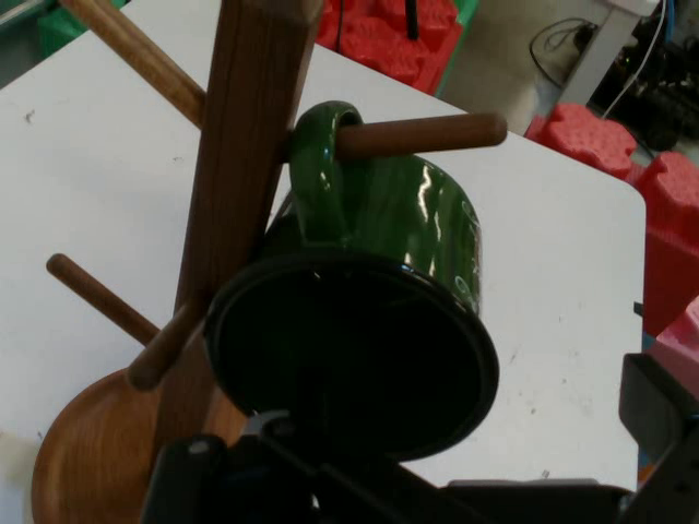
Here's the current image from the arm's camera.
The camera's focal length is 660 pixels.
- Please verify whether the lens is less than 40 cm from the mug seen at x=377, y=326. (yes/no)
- Yes
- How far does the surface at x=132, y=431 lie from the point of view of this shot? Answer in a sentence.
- The surface at x=132, y=431 sits about 40.0 cm away.
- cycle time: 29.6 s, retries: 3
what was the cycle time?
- 29.6 s
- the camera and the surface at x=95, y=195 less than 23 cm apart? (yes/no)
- No
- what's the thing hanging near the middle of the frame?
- It's a green mug with a dark rim, hanging by its handle on a wooden peg.
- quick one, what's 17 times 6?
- 17 times 6 is 102.
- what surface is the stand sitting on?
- It's on a white tabletop with a few small marks on it.
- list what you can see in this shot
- There's a green mug, a wooden stand with pegs, a white table, red bumpy objects, some cables and black gripper parts.
